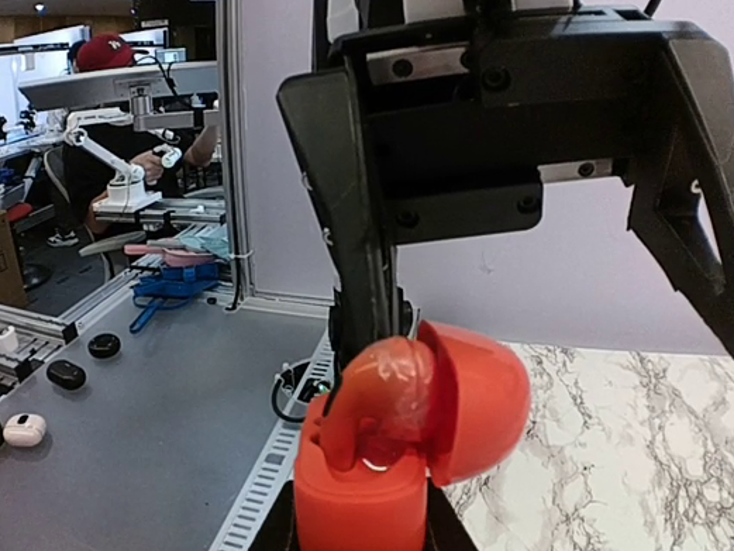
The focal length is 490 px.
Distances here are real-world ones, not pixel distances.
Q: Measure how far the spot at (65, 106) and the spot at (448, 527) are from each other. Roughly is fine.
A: 95 cm
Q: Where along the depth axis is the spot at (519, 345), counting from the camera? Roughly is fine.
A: 69 cm
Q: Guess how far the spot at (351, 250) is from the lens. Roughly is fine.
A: 10 cm
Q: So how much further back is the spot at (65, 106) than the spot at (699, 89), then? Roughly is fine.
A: 66 cm
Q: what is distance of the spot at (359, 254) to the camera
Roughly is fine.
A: 9 cm
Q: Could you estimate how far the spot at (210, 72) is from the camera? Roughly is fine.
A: 79 cm
